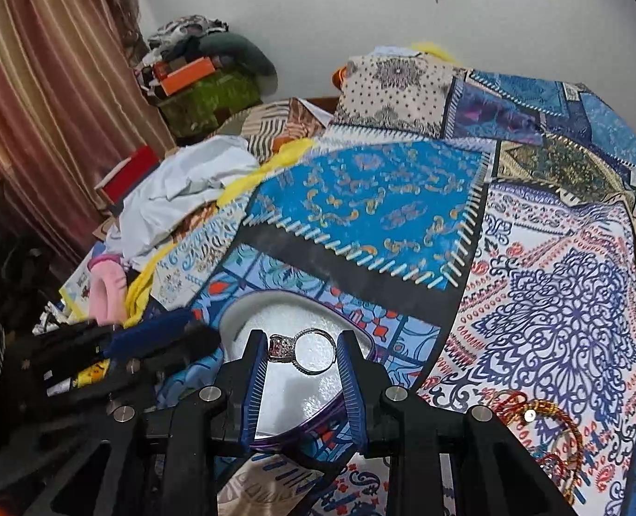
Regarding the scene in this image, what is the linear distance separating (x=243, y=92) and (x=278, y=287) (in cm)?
158.1

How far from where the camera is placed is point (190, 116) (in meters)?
1.324

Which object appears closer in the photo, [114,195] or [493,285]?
[493,285]

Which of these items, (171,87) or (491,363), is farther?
(171,87)

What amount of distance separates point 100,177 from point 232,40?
1.073 m

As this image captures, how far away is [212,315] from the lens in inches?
8.76

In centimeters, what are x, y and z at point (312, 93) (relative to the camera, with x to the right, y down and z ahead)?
(-1.8, -95.3, 146.7)

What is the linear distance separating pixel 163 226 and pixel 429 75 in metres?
0.664

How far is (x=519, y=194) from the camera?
22.2 centimetres

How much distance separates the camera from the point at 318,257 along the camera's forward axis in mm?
236

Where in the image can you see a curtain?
(28, 102)

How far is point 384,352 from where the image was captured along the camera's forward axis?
0.580 feet

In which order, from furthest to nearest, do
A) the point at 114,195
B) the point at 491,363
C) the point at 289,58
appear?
the point at 289,58
the point at 114,195
the point at 491,363

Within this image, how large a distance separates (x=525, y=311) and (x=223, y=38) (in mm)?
1641

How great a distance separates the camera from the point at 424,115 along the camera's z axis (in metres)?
0.441

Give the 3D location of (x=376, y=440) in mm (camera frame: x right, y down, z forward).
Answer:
(16, 48, 64)

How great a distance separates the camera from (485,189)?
242 mm

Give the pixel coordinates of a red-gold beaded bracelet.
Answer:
(548, 431)

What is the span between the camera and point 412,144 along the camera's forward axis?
34.3cm
